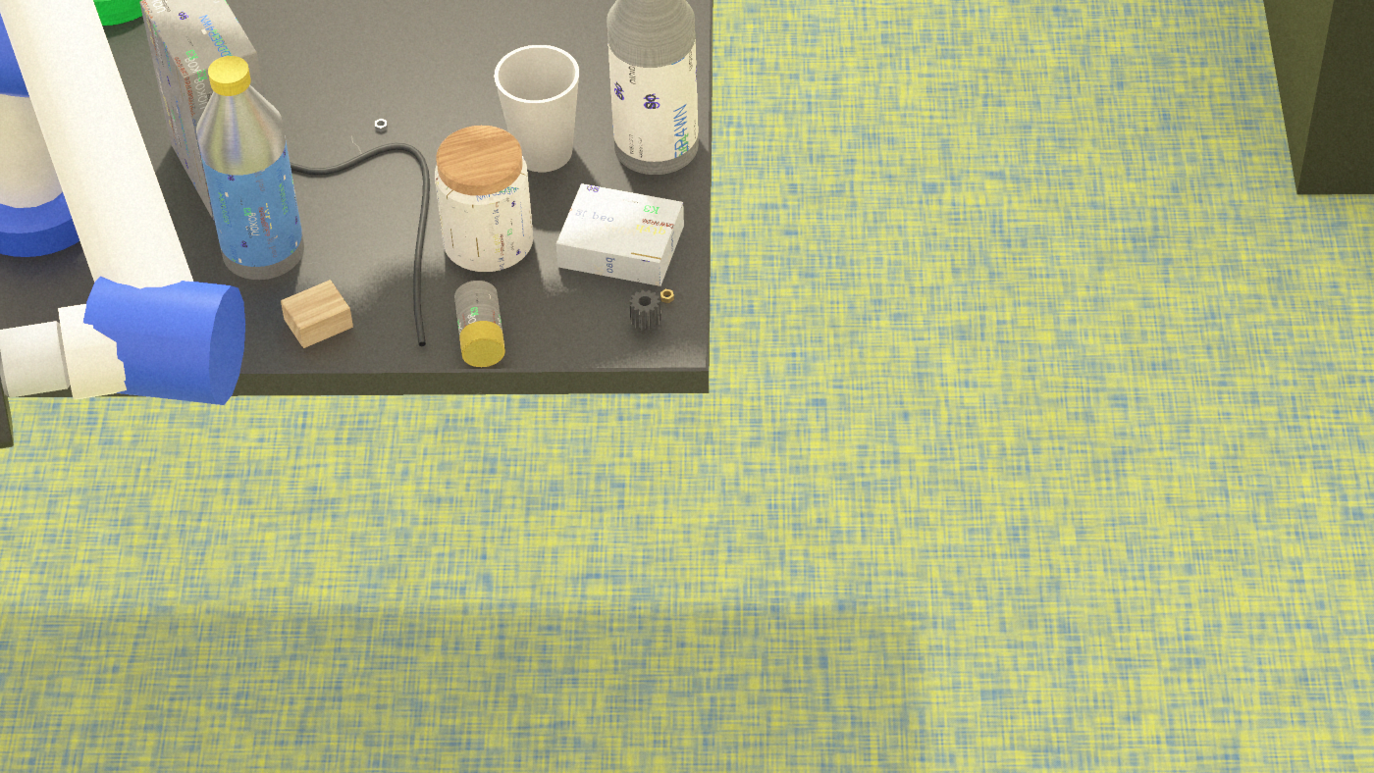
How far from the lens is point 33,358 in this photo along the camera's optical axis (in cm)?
205.9

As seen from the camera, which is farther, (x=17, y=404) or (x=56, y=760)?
(x=17, y=404)

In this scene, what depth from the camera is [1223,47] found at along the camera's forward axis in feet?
11.395

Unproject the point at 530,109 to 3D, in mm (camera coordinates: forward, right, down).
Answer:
(2304, -123, -219)

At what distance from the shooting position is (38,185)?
90.34 inches

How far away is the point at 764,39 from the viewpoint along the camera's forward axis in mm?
3502

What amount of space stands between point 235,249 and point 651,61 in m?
0.356

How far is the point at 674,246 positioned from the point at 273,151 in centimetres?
32.5

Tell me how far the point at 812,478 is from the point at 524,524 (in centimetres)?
30.4

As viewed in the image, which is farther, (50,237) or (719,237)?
(719,237)

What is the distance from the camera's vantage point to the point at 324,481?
3070mm

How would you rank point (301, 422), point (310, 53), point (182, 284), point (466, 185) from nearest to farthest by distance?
point (182, 284), point (466, 185), point (310, 53), point (301, 422)

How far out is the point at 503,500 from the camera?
9.996 feet

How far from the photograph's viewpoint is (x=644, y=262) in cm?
226.6

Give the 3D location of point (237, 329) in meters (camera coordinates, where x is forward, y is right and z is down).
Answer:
(2.116, -0.325, -0.042)

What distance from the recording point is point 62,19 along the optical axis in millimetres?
2129

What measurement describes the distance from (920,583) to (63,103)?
116.6 cm
